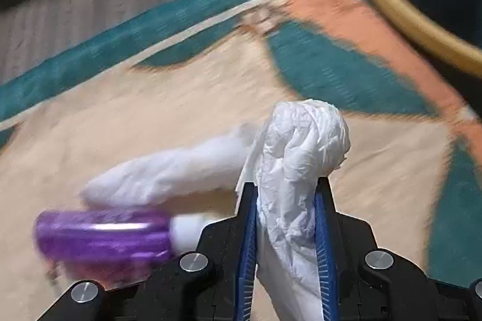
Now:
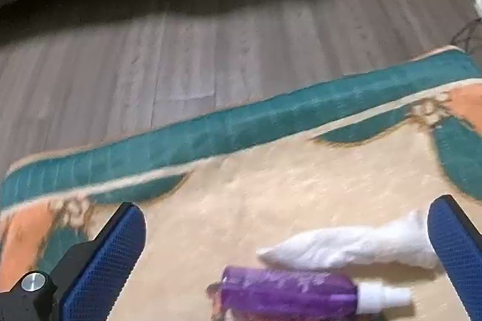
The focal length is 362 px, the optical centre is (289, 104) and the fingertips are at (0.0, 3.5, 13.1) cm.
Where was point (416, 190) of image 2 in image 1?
[250, 104]
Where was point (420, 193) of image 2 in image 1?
[256, 107]
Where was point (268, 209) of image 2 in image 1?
[90, 148]
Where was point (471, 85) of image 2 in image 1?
out of view
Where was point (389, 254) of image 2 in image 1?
[204, 177]
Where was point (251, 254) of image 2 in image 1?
[74, 198]
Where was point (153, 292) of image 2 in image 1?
out of view
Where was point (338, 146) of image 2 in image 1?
[160, 70]
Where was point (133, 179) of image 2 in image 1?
out of view
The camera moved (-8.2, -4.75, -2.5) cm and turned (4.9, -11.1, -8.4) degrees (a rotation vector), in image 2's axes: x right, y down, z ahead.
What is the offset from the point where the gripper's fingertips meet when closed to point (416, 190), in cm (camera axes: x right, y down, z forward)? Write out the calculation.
Match in image 1: (250, 104)
Lens distortion: too large to triangulate
Depth ≈ 27.0 cm
Right of the camera ≈ 10.2 cm
Down from the camera ≈ 6.9 cm
From the fingertips = (right, down, depth) - fingertips = (10.2, 6.9, 27.0) - (0.0, 3.5, 13.1) = (10.2, 3.4, 13.9) cm
Between the fingers? no
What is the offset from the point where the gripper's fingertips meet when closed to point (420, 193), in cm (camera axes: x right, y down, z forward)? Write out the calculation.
Match in image 1: (256, 107)
Lens distortion: too large to triangulate
Depth ≈ 26.9 cm
Right of the camera ≈ 10.5 cm
Down from the camera ≈ 7.1 cm
From the fingertips = (right, down, depth) - fingertips = (10.5, 7.1, 26.9) - (0.0, 3.5, 13.1) = (10.5, 3.6, 13.8) cm
Between the fingers? no
